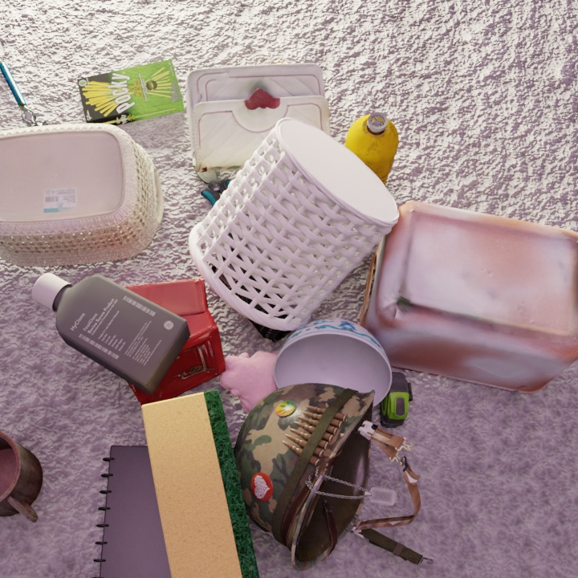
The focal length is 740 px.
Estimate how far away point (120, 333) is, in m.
0.789
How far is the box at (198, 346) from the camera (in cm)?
91.3
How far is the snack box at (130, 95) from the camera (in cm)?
112.2
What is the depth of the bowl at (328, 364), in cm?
92.4
